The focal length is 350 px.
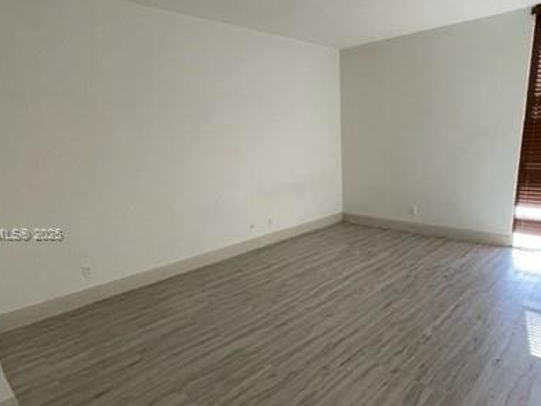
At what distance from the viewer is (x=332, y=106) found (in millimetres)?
5691

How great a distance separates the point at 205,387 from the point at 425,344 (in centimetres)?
155

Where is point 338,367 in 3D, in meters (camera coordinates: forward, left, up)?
(2.23, -0.46, -1.11)

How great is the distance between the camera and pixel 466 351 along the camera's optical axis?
7.36 feet

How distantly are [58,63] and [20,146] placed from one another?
77 centimetres

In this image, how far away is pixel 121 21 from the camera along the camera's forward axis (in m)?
3.63

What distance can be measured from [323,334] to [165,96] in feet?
9.47

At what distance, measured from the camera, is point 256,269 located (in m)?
4.17

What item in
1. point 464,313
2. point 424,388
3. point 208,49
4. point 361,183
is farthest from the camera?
point 361,183

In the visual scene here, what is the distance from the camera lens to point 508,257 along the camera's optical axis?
382 centimetres

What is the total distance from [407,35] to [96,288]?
4804 mm

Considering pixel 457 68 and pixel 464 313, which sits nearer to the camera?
pixel 464 313

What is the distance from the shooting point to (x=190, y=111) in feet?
13.6

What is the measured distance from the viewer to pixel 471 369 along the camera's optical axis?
2.06m

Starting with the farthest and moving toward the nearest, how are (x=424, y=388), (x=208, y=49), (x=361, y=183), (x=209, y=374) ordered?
(x=361, y=183) > (x=208, y=49) > (x=209, y=374) > (x=424, y=388)

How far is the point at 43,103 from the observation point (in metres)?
3.29

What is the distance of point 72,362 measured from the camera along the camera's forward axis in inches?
104

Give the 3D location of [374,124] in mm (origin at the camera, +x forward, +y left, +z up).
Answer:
(5363, -1626, 1179)

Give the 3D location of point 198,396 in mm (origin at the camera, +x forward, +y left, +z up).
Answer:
(2115, 423, -1188)

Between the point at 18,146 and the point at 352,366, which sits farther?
the point at 18,146

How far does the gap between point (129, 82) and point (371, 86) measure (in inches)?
131

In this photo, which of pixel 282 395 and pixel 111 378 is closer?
pixel 282 395

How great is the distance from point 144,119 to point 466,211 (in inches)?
159
